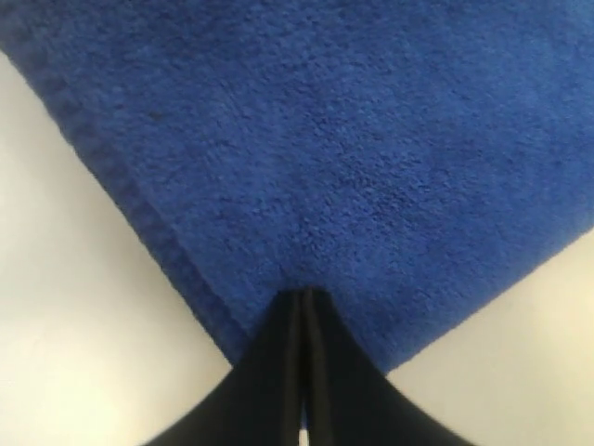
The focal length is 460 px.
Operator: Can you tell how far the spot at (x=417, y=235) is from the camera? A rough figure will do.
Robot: 0.13 metres
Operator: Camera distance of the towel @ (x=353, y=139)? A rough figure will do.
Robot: 0.12 metres
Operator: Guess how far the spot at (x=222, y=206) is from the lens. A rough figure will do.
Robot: 0.11 metres
